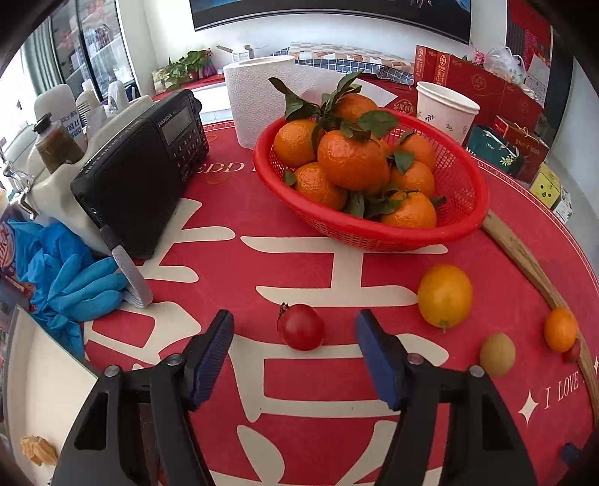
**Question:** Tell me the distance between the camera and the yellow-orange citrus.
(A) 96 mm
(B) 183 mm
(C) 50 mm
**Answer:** A

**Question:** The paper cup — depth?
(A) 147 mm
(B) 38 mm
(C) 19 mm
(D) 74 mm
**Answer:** A

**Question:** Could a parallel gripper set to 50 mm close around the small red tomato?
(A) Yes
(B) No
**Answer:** A

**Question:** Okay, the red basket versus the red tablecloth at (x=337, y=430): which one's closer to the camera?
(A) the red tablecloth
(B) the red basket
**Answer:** A

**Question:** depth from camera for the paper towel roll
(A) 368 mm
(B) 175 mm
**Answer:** B

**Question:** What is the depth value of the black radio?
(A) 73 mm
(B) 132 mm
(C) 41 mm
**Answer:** B

